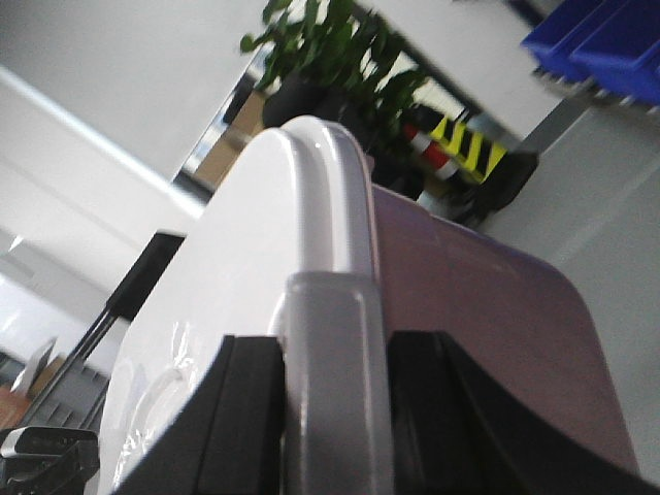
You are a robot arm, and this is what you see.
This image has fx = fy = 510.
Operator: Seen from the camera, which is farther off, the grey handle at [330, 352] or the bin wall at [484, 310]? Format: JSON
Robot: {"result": "bin wall"}
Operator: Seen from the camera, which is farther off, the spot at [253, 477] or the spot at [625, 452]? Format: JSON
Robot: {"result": "spot at [625, 452]"}
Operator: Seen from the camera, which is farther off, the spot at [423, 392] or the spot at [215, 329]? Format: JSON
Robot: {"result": "spot at [215, 329]"}
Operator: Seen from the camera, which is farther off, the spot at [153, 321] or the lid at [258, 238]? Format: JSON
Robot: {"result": "spot at [153, 321]"}
